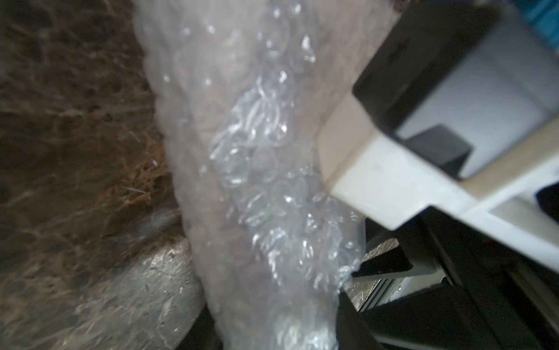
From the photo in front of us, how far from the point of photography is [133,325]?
3.94 inches

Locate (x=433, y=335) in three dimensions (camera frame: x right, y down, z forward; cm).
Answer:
(5.9, 5.7, 7.4)

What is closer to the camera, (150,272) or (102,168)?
(102,168)

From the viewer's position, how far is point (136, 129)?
7.8 centimetres

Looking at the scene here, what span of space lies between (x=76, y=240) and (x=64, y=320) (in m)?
0.035

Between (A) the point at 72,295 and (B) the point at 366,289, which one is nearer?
(A) the point at 72,295

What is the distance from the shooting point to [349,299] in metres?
0.076

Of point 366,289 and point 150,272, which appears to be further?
point 366,289

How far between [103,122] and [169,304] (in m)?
0.092

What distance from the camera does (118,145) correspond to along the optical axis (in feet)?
0.251

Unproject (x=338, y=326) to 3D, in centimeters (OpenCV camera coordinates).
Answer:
(2.1, 4.9, 6.7)

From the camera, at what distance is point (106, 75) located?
0.069 metres

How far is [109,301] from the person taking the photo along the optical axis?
0.090 m

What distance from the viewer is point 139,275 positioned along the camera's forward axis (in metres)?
0.095

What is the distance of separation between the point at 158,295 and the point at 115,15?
0.383 ft

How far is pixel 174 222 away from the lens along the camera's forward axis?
98mm

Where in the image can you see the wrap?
[256,182]
